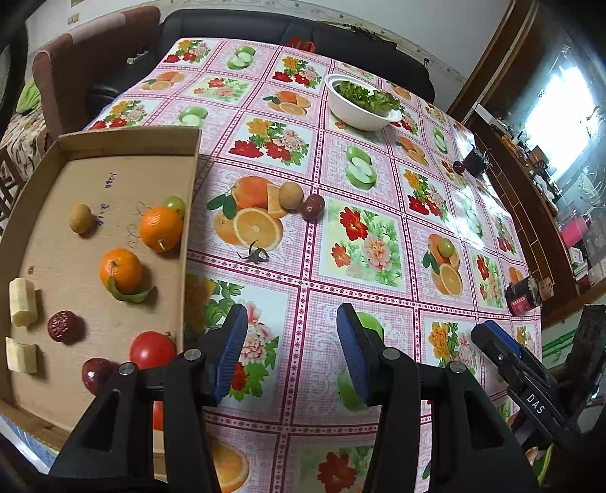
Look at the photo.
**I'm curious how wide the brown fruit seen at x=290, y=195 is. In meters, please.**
0.027 meters.

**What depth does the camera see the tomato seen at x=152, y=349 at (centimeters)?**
11.2 centimeters.

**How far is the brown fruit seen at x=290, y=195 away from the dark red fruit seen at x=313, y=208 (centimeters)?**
2.5 centimeters.

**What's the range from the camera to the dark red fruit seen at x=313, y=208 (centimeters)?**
22.2 centimeters.

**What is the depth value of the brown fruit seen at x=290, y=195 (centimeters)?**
21.8 centimeters.

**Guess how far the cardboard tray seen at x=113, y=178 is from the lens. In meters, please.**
0.188 meters.

